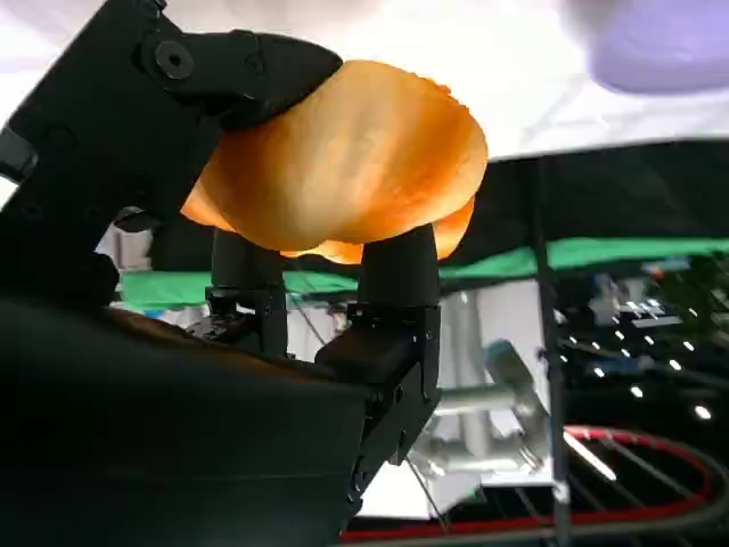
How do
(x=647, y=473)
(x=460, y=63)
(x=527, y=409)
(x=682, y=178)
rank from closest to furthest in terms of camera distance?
(x=460, y=63) → (x=682, y=178) → (x=527, y=409) → (x=647, y=473)

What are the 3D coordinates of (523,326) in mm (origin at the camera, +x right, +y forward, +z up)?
(570, 1607, -176)

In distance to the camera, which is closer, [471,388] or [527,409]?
[471,388]

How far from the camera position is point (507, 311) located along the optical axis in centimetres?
162.4

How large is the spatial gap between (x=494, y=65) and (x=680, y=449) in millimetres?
5671

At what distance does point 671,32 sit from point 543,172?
57.4 cm

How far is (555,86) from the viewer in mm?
289

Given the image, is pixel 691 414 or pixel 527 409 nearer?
pixel 527 409

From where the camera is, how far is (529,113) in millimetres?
332

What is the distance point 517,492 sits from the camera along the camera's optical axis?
3.19 metres

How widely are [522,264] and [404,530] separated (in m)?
2.19

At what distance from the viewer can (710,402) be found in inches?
178.74

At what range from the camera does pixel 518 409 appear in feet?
5.07

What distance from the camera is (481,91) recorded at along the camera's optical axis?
0.29 metres

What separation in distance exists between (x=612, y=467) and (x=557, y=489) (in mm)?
4872

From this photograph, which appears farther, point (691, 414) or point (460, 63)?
point (691, 414)

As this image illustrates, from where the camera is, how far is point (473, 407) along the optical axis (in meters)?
1.26

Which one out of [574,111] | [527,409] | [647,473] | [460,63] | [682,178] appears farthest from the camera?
[647,473]

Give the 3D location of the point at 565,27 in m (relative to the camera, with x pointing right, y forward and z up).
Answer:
(0.099, 0.219, 0.124)

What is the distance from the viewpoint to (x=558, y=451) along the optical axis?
2.490 ft

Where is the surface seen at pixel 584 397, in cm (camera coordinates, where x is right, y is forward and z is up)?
(246.5, 497.6, -134.2)

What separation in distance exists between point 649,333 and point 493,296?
156.67 inches

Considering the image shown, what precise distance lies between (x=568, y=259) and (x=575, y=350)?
4.66 metres
